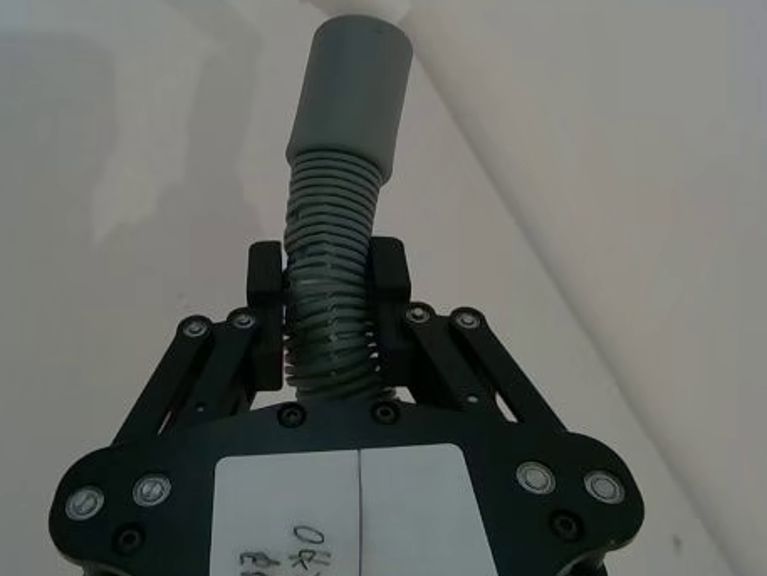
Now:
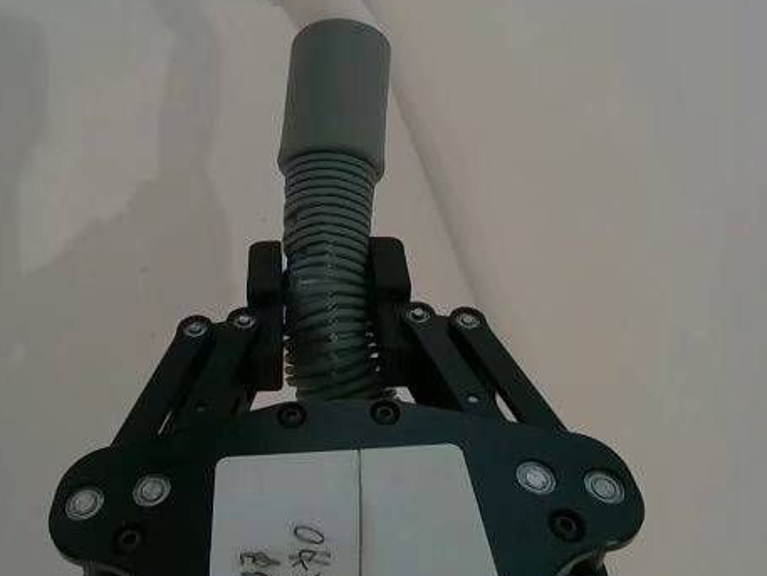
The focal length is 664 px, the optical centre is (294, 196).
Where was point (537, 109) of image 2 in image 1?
[545, 35]
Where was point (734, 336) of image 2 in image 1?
out of view
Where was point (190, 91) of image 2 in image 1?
[166, 106]
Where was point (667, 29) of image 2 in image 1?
out of view
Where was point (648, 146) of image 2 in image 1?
[672, 50]
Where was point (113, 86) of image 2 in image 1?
[86, 120]
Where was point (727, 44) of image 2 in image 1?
out of view
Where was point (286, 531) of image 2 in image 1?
on the gripper
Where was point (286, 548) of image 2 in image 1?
on the gripper
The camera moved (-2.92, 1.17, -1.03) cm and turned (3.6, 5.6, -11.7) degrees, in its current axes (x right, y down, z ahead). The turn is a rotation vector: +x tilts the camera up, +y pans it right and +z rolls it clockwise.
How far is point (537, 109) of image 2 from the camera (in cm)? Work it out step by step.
Same point in image 1: (545, 35)
Lens distortion: small
With the camera's turn undone = (545, 35) rotated by (-3.6, -5.6, 11.7) degrees = (493, 128)
Disparity in x = 493 - 537 = -44 px
Pixels from centre = 493 - 294 = 199 px
Depth = (focal length * move right - pixels from centre * move ahead) / disparity = (664 * (-2.92) - 199 * (-1.03)) / (-44) = (-1938.88 - (-204.97)) / (-44) = -1733.91 / (-44) = 39.4 cm
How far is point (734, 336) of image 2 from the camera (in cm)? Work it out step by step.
Same point in image 1: out of view, so can't triangulate
Depth ~ 36.2 cm
